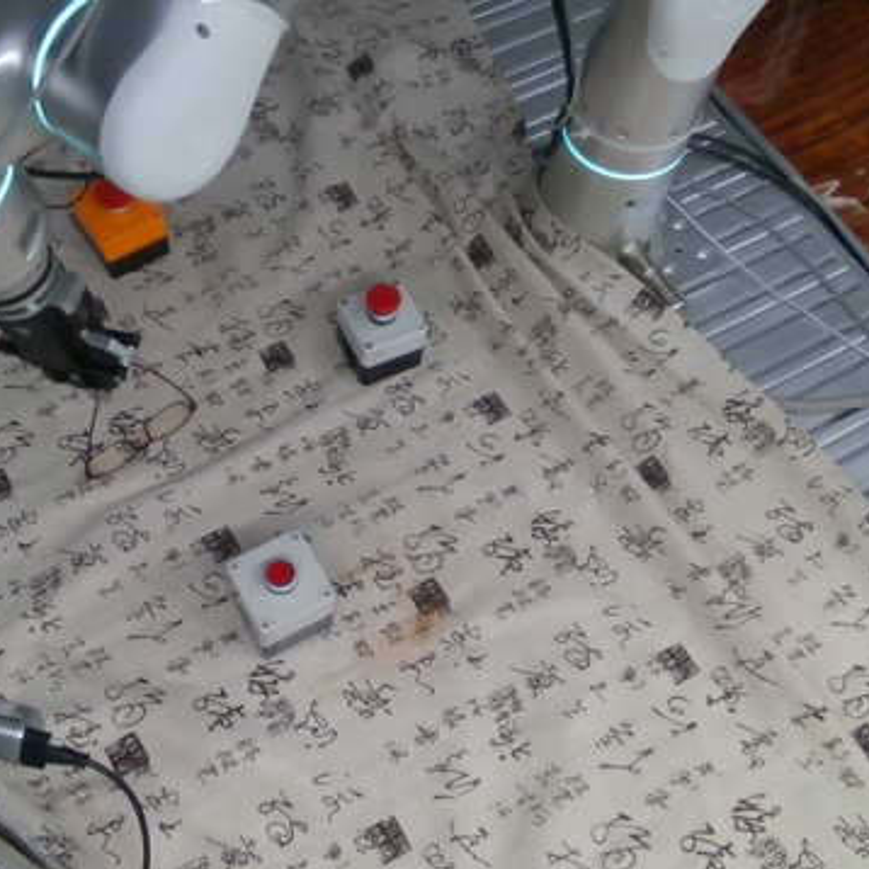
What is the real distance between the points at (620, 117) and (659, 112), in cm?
3.5
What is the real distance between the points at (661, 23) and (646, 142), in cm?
14.8
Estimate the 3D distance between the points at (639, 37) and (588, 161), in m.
0.157
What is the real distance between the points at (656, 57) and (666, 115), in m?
0.074
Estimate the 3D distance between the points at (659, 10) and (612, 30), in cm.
8.0
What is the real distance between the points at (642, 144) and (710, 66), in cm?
9.4
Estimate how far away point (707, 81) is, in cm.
99.0
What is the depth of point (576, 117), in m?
1.066
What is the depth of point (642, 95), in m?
0.989
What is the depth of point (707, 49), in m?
0.942
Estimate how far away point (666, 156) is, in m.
1.062
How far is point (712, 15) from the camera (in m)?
0.901
